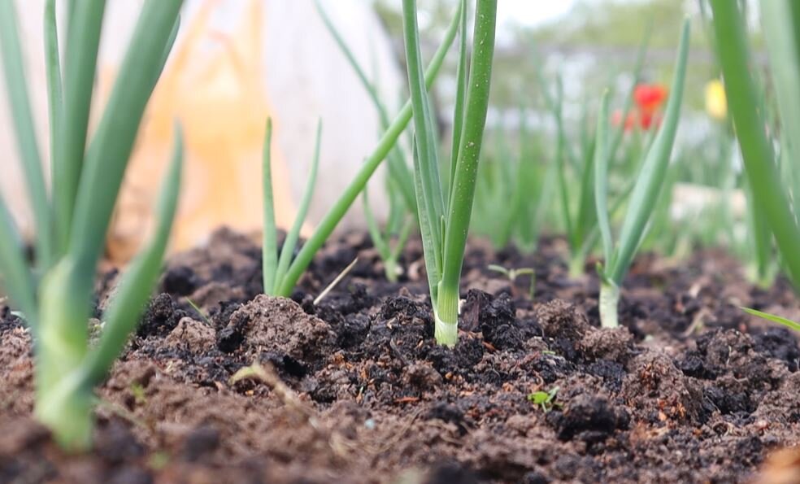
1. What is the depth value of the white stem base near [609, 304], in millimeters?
Maybe 530 mm.
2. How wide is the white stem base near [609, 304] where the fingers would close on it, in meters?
Around 0.009 m, I'd say.
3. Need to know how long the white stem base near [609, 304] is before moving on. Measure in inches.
It's about 0.8 in long.
